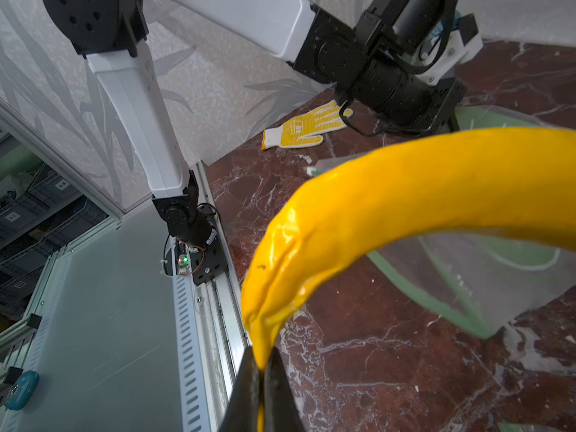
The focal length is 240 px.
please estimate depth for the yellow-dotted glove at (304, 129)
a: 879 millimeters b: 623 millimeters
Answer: b
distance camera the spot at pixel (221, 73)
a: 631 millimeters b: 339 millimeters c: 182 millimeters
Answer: a
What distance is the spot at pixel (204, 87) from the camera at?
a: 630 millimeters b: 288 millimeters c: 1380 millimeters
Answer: a
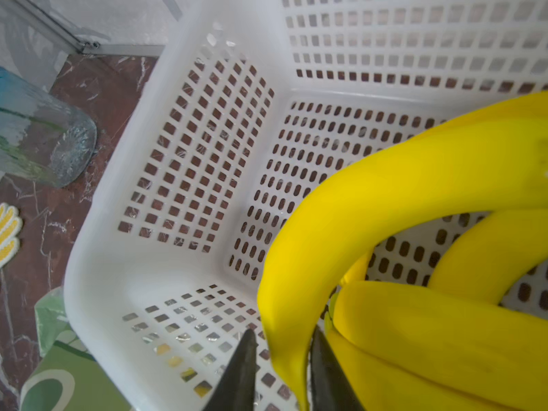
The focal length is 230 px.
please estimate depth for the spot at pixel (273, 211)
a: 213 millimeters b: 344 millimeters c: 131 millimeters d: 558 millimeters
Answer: a
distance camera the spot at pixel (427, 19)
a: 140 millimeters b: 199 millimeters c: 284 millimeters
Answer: a
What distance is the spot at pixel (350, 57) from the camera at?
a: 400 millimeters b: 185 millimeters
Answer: b
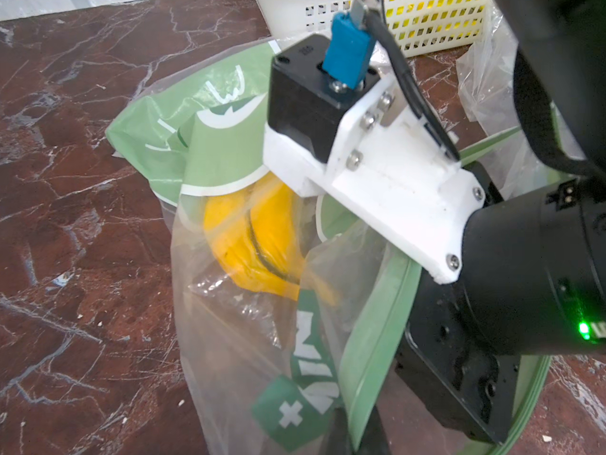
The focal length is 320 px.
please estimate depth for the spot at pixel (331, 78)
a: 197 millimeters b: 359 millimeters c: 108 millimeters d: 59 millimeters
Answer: c
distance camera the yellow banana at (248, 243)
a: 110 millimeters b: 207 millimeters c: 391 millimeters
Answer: b
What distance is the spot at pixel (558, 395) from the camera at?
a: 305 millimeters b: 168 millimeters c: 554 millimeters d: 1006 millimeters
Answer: b
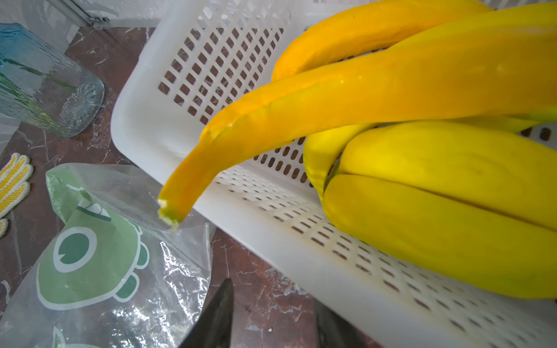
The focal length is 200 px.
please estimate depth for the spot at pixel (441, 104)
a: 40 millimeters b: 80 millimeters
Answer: b
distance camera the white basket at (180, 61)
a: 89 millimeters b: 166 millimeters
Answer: b
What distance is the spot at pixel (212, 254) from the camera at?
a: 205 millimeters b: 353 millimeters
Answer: a
